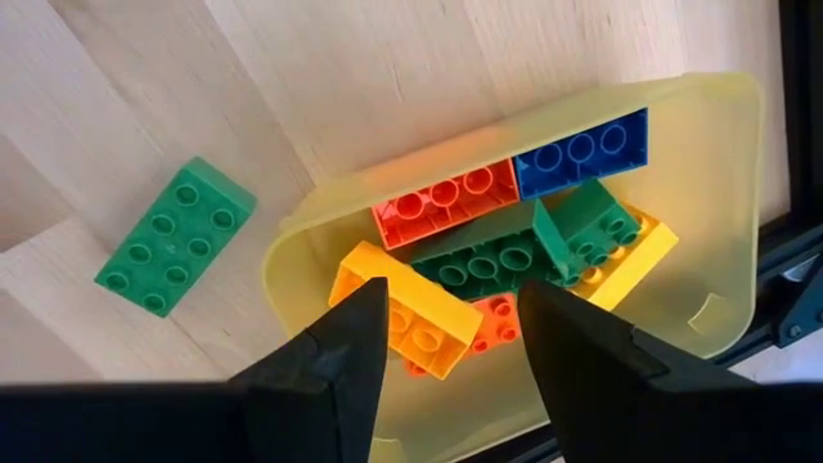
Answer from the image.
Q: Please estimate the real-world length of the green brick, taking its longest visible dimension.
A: ~66 millimeters.
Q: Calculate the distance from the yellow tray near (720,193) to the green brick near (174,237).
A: ~230 millimeters.
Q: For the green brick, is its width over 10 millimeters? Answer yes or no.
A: Yes.
